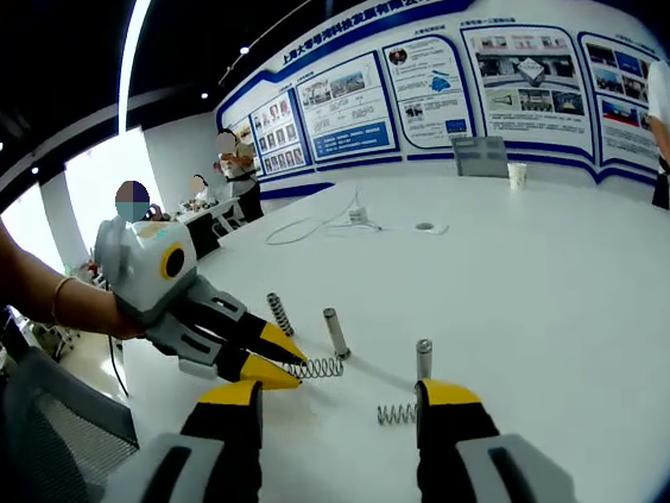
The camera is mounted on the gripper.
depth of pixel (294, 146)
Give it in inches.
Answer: 122.5
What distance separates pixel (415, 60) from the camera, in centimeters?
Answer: 162.6
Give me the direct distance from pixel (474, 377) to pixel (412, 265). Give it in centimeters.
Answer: 21.8
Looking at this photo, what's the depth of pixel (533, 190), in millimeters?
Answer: 594
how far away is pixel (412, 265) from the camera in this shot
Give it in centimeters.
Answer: 37.1
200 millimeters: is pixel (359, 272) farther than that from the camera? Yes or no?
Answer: yes
